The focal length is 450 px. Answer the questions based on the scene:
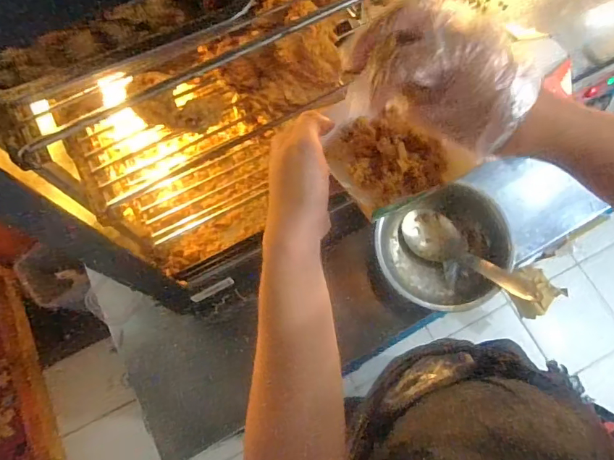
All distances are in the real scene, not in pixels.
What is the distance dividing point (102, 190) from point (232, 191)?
0.204 metres

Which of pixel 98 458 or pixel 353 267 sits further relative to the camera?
pixel 98 458

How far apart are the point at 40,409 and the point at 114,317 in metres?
0.879

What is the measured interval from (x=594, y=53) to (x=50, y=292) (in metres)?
1.521

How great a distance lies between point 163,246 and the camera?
1.988 feet

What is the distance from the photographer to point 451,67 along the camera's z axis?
0.270m

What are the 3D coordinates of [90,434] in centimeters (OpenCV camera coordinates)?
(-66.0, 63.0, 143.2)

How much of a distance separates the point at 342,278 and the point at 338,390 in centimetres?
38.1

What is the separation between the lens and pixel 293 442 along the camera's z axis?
0.374 metres

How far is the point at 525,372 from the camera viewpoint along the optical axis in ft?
1.398

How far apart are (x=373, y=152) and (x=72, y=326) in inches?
56.02

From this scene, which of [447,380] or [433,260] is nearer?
[447,380]

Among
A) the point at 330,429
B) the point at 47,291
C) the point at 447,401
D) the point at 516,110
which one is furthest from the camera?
the point at 47,291

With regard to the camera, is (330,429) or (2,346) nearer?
(330,429)

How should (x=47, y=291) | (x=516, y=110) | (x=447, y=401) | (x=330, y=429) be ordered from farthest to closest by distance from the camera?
1. (x=47, y=291)
2. (x=447, y=401)
3. (x=330, y=429)
4. (x=516, y=110)

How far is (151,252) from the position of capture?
60.1 centimetres

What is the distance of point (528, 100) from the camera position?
27.3 cm

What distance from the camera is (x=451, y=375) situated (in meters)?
0.486

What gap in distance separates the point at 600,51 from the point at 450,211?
15.99 inches

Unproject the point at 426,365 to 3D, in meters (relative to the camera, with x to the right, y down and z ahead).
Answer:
(0.141, 0.161, 0.516)

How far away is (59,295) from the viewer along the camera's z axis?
1.428 m

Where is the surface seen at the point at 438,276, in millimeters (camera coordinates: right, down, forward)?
(215, 76, 710)

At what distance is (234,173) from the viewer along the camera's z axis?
0.660m
